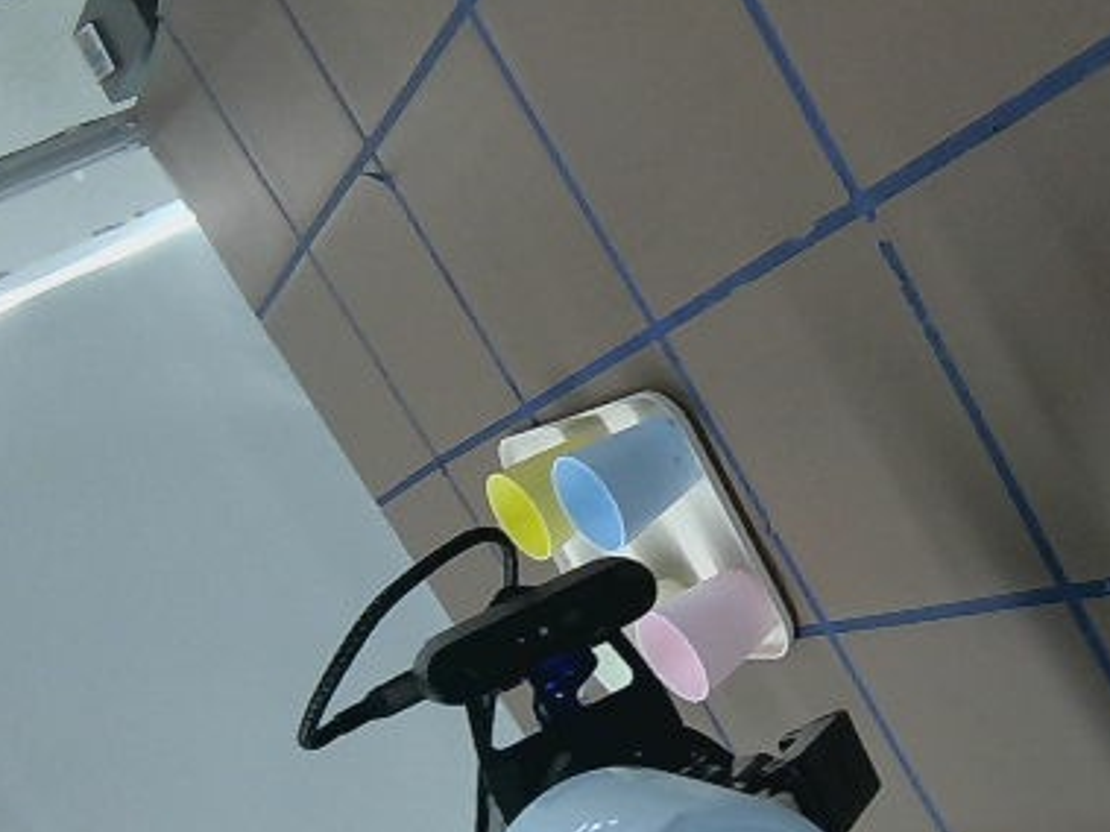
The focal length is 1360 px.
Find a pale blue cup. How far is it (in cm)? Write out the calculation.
Position in the image: (625, 476)
Opposite edges: (569, 513), (692, 451)
Apparent size = sqrt((692 - 569)^2 + (513 - 451)^2) = 138 px
Actual size ≈ 10.2 cm
Distance from the camera = focal length * actual size / apparent size = 1360 * 10.2 / 138 = 100.5 cm
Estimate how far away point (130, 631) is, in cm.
204.3
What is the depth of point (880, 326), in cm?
75.4
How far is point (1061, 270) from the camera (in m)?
0.639
